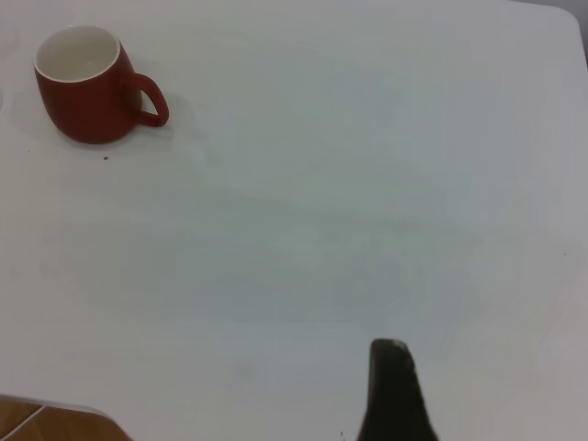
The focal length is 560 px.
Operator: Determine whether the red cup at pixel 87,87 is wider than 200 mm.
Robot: No
